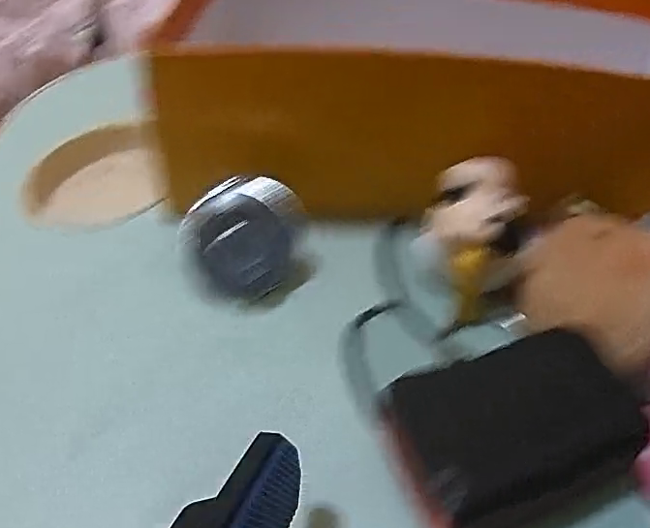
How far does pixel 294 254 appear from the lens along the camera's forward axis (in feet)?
0.60

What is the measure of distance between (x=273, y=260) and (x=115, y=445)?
0.07 m

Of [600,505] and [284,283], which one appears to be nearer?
[600,505]

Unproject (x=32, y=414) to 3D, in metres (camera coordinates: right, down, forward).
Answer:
(-0.086, 0.040, 0.152)

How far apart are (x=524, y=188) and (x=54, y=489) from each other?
17.8cm

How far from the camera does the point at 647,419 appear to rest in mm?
115

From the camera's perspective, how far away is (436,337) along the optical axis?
0.17m

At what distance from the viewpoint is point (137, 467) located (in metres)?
0.14

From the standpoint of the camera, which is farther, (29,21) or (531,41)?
(29,21)

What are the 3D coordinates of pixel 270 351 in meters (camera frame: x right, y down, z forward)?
(-0.016, 0.024, 0.169)

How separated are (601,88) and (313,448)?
0.14 m

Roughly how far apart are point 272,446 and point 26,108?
0.26 meters

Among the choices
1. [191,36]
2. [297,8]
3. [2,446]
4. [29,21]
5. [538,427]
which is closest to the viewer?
[538,427]

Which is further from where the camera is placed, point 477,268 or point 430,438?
point 477,268

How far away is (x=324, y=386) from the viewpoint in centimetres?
16.0

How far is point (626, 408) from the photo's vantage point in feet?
0.38

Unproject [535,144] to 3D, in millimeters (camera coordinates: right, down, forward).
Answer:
(69, -41, 188)

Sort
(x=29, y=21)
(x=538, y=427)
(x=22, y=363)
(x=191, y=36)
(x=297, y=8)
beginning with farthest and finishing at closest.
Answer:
(x=29, y=21) → (x=297, y=8) → (x=191, y=36) → (x=22, y=363) → (x=538, y=427)

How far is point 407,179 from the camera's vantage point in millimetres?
200

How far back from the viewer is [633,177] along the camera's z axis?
19.6 centimetres

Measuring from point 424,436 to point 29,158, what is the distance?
0.736ft

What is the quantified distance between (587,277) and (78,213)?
0.601ft

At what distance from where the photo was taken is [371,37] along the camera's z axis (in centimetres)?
28.1
